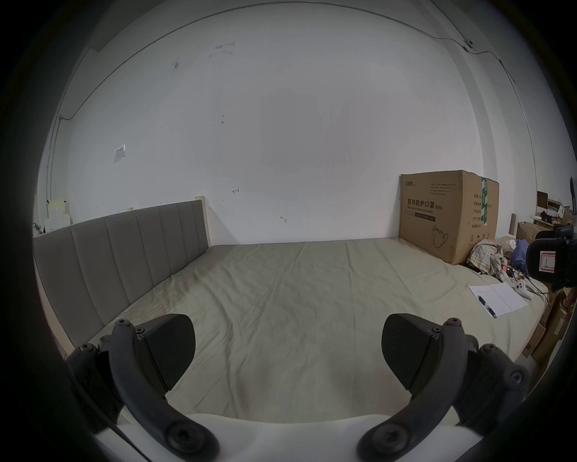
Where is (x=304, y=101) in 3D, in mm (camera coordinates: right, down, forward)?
(116, -949, 1008)

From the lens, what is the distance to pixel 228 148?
43.73 inches

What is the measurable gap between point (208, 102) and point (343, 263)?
1.53 meters

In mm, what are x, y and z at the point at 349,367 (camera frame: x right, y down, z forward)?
(129, 289, 272)

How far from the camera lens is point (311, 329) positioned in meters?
0.41

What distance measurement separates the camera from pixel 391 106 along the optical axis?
3.140 ft

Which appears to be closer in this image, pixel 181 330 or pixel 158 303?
pixel 181 330

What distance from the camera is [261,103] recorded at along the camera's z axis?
102.3 cm

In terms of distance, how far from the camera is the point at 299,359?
0.31 meters

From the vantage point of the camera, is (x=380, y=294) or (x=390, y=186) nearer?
(x=380, y=294)

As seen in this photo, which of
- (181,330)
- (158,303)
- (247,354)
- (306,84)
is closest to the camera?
(181,330)

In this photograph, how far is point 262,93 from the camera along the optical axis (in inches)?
39.41

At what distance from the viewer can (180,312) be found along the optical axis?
0.46 m

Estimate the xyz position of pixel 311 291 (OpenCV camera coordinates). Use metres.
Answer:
(0.084, 0.217, 0.590)

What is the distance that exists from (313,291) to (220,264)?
0.54 m

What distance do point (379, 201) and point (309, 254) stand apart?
69.9cm

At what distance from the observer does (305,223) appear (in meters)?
1.22

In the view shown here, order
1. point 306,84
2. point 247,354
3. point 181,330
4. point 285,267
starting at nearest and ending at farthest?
point 181,330 < point 247,354 < point 285,267 < point 306,84

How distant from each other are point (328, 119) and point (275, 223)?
86.0 cm

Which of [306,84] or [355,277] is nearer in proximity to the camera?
[355,277]

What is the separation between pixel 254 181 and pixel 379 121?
1070 mm

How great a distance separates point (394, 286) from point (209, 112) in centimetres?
162.0

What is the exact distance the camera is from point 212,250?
1127 mm
